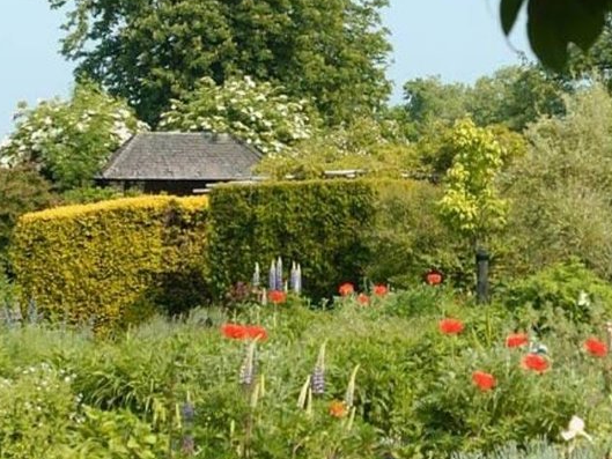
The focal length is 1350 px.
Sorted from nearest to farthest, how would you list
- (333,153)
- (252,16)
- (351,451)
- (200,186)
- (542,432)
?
(351,451)
(542,432)
(333,153)
(200,186)
(252,16)

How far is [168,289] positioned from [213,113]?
17.4m

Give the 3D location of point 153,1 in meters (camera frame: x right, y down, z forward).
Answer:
(-3.93, -5.95, 35.88)

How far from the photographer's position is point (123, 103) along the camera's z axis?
2938cm

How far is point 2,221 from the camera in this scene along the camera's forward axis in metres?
19.7

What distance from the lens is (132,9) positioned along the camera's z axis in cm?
3653

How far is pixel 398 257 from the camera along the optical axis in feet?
46.5

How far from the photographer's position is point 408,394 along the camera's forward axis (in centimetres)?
694

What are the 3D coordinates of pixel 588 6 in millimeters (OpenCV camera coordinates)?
(365, -290, 1720)

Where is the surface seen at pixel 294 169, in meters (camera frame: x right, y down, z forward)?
(-0.15, -0.84, 18.94)

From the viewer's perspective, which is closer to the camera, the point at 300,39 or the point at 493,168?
the point at 493,168

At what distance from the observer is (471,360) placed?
6.94 meters

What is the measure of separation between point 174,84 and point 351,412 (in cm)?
2942

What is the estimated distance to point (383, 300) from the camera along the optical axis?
1144 cm

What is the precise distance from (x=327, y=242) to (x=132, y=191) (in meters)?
12.7

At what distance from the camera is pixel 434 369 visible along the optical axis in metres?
7.28

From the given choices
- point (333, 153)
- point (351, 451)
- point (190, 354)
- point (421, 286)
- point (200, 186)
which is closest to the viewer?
point (351, 451)

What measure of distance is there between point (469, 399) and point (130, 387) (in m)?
2.15

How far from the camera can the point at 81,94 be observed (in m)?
27.7

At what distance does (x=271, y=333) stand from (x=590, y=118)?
660cm

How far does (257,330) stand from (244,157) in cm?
2405

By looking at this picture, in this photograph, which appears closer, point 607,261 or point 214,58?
point 607,261

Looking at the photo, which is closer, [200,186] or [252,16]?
[200,186]
